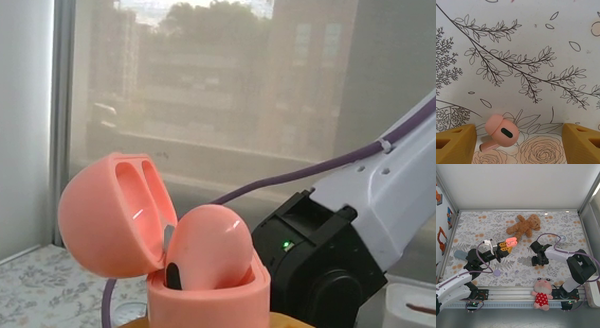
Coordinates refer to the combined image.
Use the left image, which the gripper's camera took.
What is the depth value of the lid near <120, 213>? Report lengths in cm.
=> It's 6.7 centimeters away.
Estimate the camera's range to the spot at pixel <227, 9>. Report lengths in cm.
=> The camera is 80.5 centimeters from the spot at pixel <227, 9>.
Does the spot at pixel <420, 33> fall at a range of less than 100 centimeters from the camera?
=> yes
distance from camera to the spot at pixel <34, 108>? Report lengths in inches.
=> I'd say 33.5 inches.
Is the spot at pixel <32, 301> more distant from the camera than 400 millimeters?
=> yes
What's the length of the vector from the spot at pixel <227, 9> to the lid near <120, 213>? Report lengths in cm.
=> I get 79.8 centimeters.
